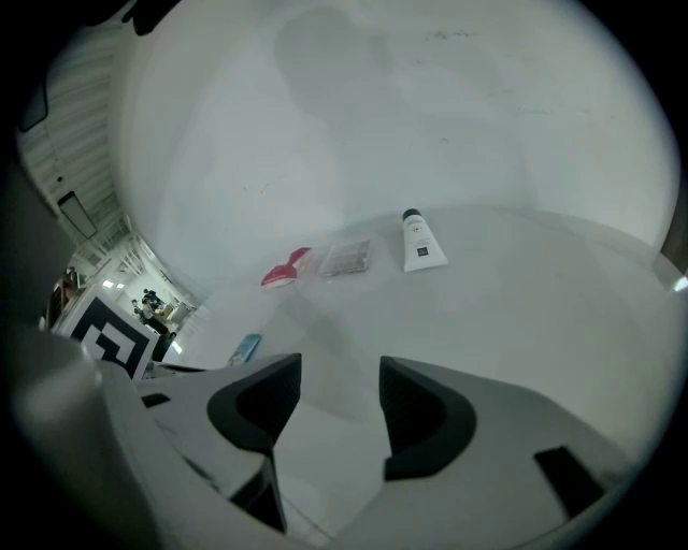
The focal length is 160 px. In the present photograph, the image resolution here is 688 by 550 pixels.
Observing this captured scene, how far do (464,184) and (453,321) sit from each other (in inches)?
10.27

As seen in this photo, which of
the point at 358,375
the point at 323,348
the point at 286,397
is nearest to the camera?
the point at 286,397

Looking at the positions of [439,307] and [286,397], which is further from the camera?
[439,307]

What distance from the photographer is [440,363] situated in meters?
0.11

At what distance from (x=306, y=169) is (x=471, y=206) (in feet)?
1.12

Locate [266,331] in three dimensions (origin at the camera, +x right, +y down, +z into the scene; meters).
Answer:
(-0.115, 0.086, 0.219)

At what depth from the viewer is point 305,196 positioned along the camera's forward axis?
358mm

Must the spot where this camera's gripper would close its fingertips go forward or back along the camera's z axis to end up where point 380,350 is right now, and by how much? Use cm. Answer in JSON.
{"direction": "forward", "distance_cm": 3.0}

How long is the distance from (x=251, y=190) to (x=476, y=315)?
54.3 centimetres

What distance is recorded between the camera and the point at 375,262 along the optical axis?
0.23 m

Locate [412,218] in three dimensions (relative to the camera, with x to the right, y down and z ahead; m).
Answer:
(0.106, -0.085, 0.228)

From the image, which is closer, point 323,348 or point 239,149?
point 323,348

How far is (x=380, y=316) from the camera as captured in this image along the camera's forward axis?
164mm

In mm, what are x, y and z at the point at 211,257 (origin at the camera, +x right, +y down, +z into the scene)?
(-725, -91, 736)

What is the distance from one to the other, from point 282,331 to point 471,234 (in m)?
0.30

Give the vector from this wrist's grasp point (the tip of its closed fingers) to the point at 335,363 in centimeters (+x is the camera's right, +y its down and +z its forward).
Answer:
(0.0, 3.4, 3.7)

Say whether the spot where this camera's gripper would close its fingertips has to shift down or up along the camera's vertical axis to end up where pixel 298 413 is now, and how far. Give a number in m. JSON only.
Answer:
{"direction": "down", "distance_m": 0.076}

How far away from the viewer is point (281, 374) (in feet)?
0.23

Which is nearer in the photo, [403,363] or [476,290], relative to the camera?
[403,363]

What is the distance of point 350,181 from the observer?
0.30 meters

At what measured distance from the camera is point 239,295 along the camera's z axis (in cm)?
35.4

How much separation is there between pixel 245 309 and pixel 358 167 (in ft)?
1.19

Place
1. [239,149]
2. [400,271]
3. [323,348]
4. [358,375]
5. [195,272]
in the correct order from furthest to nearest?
[195,272] → [239,149] → [400,271] → [323,348] → [358,375]

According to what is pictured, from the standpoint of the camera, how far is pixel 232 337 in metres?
0.24

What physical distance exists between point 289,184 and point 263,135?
0.13 m

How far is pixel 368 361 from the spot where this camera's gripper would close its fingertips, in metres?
0.05

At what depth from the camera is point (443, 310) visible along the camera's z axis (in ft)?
0.45
